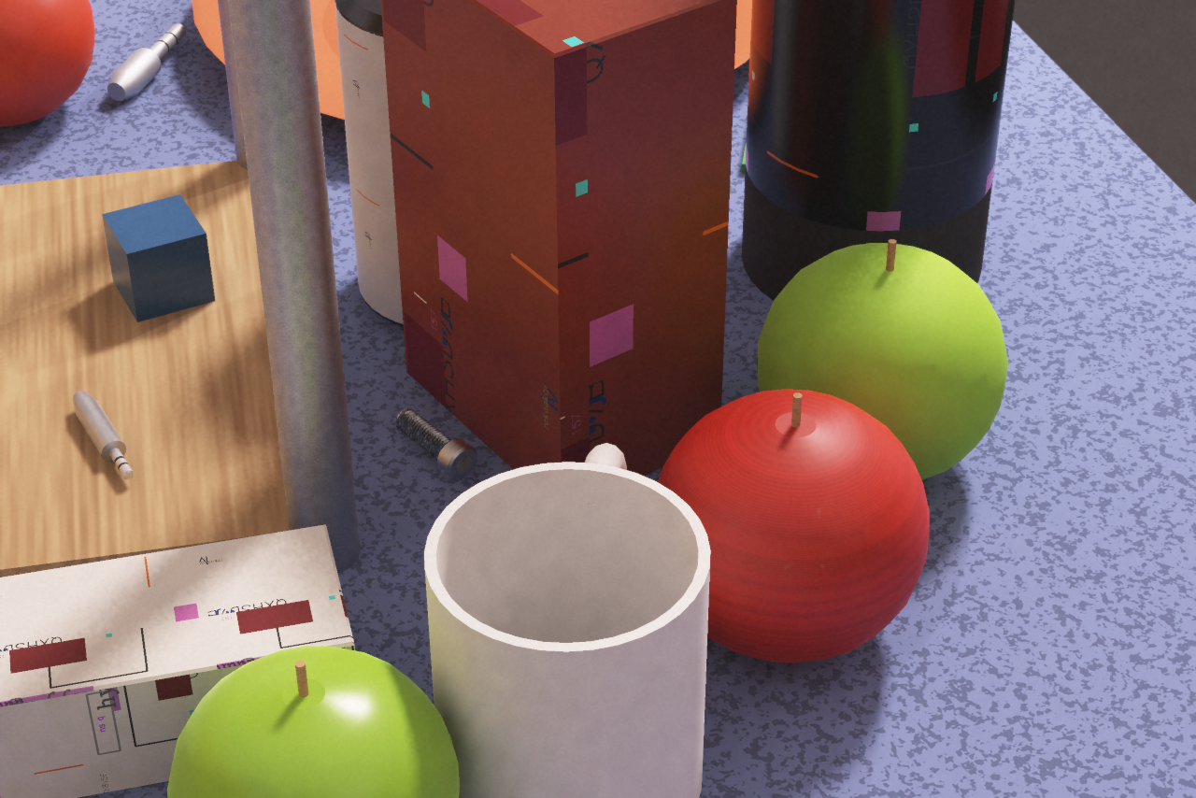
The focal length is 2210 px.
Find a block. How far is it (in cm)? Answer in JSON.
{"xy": [159, 257], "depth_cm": 75.3}
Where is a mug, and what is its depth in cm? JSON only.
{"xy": [571, 587], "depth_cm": 61.3}
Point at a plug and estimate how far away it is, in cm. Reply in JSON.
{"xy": [102, 432], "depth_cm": 70.2}
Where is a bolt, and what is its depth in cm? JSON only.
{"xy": [438, 445], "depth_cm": 71.2}
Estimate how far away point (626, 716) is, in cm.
55.0
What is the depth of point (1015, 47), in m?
0.941
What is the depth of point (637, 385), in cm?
68.7
